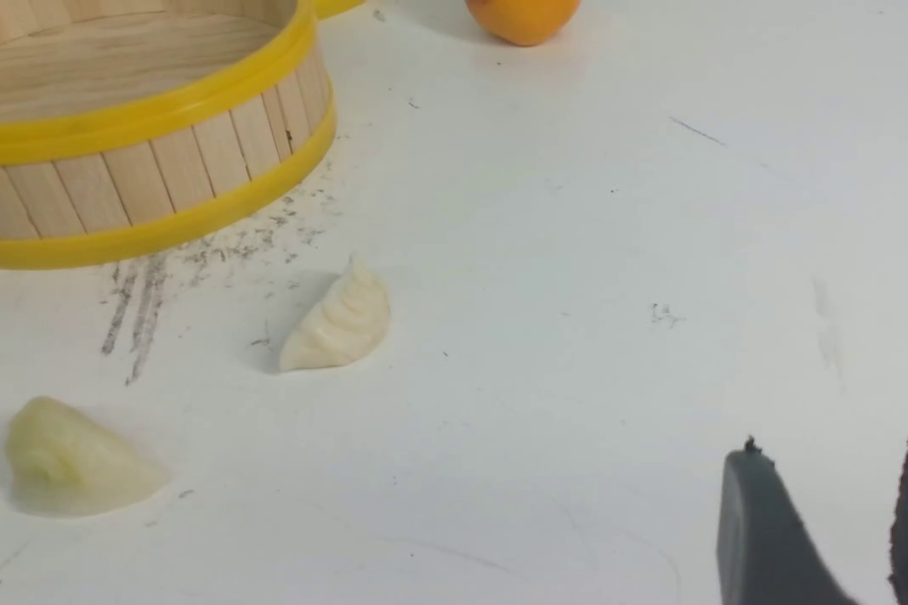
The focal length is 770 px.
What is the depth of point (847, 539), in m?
0.240
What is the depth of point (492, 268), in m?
0.339
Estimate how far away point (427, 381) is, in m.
0.291
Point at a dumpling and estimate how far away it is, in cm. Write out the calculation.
Pixel: (337, 336)
Opposite edges: (311, 368), (381, 281)
Apparent span = sqrt((381 - 311)^2 + (368 - 281)^2) = 112 px
True span: about 4.4 cm
Distance from the camera = focal length * true span / apparent span = 770 * 4.4 / 112 = 30.3 cm
